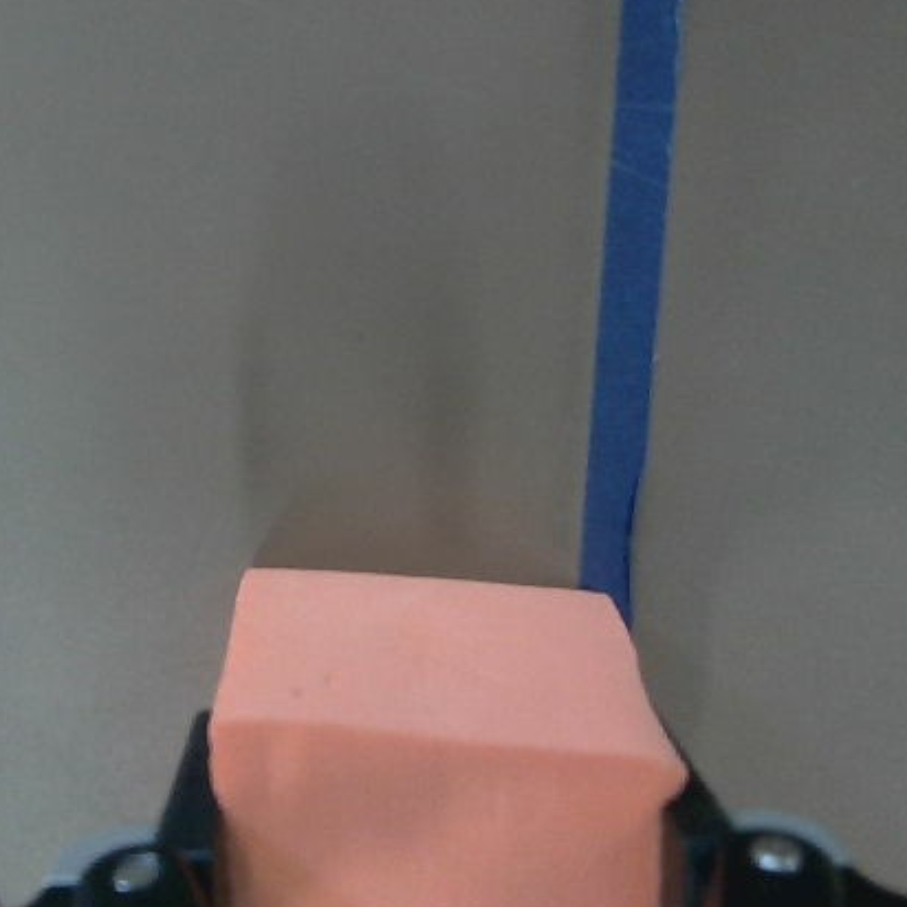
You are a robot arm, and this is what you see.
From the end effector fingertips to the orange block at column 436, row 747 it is 3.9 cm.
